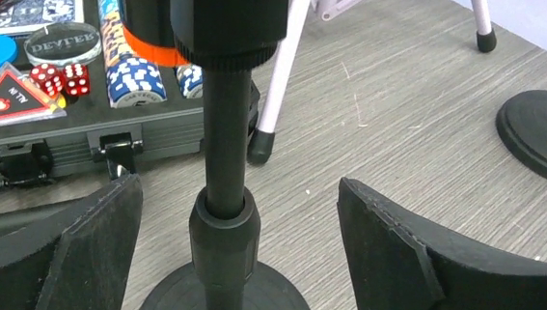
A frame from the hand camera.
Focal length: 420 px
How distant is the point at (29, 133) from the point at (539, 193)? I need it in centimeters. Format: JSON

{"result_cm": 38.9}

Distance from camera to the point at (98, 255): does it exceed 20 centimeters? Format: JSON

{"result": false}

What's the front-to-back distance from the point at (451, 288) to the point at (44, 98), relative to the camera? I need it in centimeters. Format: JSON

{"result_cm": 21.1}

Which is the more distant of the point at (539, 193) and the point at (29, 133)? Format: JSON

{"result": "point at (539, 193)"}

Give me the difference in range between the point at (439, 152) and the point at (53, 133), the first being farther. I need it in centimeters. Format: JSON

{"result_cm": 11.0}

Give an estimate of the distance between the point at (53, 133) and the point at (44, 98). I need it in centimeters. Format: JSON

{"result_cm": 3.9}

Estimate, in the real 3D scene, the distance from the point at (98, 255) to the point at (451, 288). I need it in centimeters. Format: JSON

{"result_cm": 8.2}

